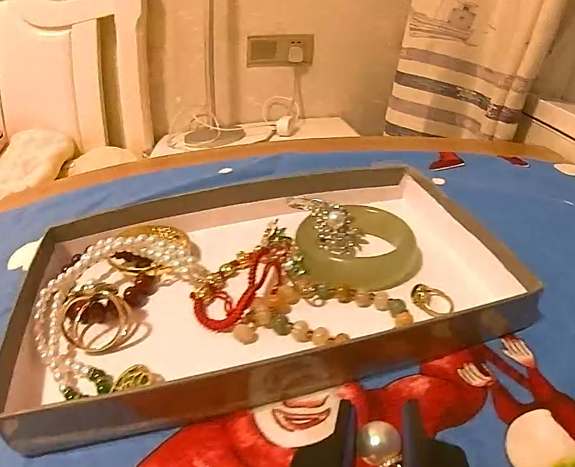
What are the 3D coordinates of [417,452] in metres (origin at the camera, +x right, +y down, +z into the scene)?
(0.029, 0.051, 0.080)

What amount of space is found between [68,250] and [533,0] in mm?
700

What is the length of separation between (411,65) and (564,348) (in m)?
0.773

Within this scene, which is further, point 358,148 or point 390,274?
point 358,148

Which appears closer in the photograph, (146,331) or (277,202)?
(146,331)

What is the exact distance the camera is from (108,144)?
3.417 ft

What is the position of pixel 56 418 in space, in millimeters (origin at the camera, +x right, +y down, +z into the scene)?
(-104, 70, 140)

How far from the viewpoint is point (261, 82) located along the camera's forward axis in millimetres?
1059

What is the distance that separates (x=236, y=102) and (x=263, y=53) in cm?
15.2

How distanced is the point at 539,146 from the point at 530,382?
1.703ft

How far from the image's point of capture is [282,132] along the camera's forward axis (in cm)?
96.8

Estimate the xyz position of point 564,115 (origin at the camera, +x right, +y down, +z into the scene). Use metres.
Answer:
(0.427, -0.217, 0.524)

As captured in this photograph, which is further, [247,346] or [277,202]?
[277,202]

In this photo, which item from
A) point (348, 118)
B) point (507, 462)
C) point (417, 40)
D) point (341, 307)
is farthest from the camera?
point (348, 118)

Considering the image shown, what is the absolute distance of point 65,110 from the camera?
953mm

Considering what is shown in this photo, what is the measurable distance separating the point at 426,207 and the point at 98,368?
25.2cm

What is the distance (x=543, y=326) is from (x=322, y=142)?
0.341 m

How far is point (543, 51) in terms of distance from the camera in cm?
50.7

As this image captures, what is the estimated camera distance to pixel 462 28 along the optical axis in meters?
0.716

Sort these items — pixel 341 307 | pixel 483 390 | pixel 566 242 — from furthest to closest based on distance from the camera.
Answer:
1. pixel 566 242
2. pixel 341 307
3. pixel 483 390

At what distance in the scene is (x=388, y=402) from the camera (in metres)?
0.167

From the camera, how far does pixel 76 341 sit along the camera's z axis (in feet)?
0.674

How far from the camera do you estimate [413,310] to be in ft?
0.711
